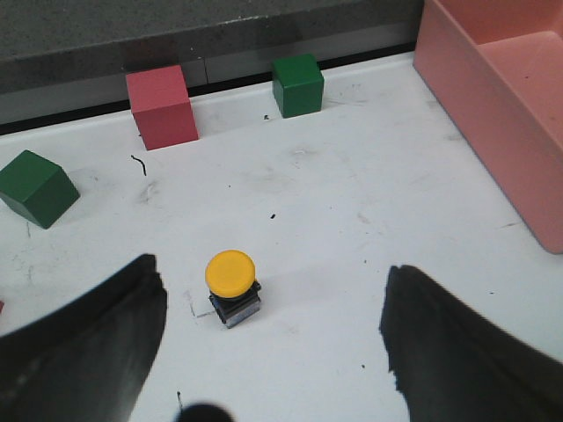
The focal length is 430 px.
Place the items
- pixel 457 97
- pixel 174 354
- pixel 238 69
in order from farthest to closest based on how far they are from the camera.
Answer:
pixel 238 69 > pixel 457 97 > pixel 174 354

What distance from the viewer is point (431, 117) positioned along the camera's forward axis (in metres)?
0.515

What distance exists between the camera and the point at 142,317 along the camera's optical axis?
9.6 centimetres

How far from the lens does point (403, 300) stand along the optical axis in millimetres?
103

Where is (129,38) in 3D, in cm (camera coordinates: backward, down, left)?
(-44.8, -15.8, 15.7)

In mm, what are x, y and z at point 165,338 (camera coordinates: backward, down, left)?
(-369, 125, 99)

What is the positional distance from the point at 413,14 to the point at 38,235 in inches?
19.07

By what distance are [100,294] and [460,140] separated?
18.92 inches

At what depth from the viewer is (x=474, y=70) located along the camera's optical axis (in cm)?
44.1

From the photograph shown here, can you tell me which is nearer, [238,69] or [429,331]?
[429,331]

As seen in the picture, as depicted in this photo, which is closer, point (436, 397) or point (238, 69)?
point (436, 397)

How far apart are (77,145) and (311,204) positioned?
0.273 m

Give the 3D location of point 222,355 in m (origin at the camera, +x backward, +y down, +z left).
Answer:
(-0.361, 0.137, 0.050)

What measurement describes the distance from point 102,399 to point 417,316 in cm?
6.6

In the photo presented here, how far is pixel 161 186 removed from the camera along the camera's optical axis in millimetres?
460

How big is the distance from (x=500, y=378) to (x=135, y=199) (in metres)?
0.426

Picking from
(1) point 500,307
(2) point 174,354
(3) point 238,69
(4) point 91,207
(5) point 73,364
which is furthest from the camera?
(3) point 238,69

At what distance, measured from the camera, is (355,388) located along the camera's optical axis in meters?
0.348

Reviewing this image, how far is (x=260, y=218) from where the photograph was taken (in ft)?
1.436

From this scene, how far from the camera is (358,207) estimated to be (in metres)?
0.446

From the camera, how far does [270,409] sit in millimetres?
339

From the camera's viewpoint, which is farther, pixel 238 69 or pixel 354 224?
pixel 238 69

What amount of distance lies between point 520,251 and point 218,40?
0.378m
